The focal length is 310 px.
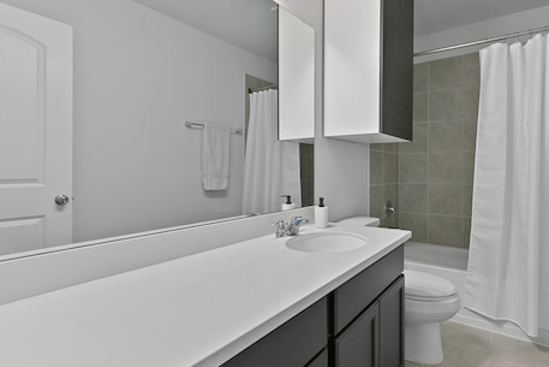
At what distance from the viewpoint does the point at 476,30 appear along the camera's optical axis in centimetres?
253

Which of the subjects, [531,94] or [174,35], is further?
[531,94]

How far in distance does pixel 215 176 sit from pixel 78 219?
0.49 meters

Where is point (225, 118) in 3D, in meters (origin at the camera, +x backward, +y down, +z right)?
(-1.31, -0.27, -0.20)

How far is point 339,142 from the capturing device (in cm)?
204

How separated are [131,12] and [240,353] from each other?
1022mm

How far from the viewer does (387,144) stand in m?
2.77

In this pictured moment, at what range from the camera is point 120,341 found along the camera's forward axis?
0.61m

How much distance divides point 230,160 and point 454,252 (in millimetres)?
2435

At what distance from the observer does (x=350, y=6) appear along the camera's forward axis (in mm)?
1755

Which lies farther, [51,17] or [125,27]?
[125,27]

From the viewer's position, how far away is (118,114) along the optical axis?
38.9 inches

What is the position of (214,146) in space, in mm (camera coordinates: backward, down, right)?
(-1275, -153, -232)

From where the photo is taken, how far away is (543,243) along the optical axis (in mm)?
1807

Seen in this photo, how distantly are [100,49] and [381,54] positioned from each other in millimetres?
1352

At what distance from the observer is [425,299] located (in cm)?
163

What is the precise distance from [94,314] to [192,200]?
0.54m

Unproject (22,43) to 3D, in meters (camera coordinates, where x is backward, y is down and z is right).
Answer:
(-0.79, -0.33, -0.59)

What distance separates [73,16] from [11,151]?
0.39 metres

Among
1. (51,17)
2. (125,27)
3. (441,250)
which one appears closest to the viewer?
(51,17)

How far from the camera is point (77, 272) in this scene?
3.00 feet

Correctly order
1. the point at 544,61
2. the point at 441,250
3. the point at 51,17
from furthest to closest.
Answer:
the point at 441,250
the point at 544,61
the point at 51,17

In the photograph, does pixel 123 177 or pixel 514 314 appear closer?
pixel 123 177
